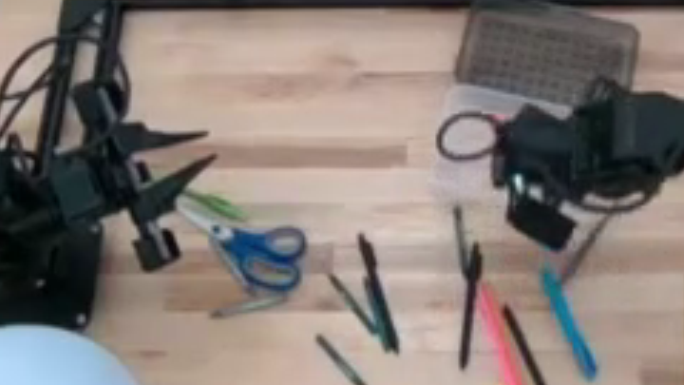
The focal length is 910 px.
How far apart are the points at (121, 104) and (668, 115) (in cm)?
51.1
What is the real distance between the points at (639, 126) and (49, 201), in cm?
53.3
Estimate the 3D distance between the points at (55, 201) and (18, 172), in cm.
4.4
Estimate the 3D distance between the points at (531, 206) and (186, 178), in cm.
34.4
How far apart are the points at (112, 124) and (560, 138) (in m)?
0.415
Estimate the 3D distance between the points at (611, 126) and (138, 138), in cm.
42.5
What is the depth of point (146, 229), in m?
0.847
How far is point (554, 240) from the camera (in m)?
0.936
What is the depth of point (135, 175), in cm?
84.7
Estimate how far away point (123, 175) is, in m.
0.836
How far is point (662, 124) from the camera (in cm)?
75.6
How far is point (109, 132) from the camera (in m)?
0.839
